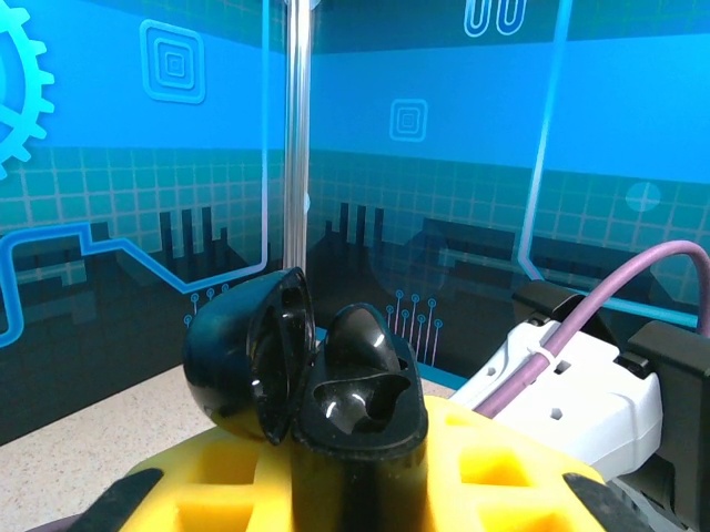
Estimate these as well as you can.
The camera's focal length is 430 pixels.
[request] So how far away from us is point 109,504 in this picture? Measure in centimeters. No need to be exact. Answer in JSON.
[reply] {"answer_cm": 6}
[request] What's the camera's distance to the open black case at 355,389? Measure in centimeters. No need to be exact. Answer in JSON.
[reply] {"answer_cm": 7}
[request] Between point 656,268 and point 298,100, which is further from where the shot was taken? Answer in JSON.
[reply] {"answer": "point 298,100"}
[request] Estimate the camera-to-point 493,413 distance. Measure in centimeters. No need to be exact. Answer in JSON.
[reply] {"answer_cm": 17}
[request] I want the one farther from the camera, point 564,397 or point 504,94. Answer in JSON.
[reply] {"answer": "point 504,94"}
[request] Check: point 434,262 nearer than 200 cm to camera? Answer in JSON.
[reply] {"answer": true}
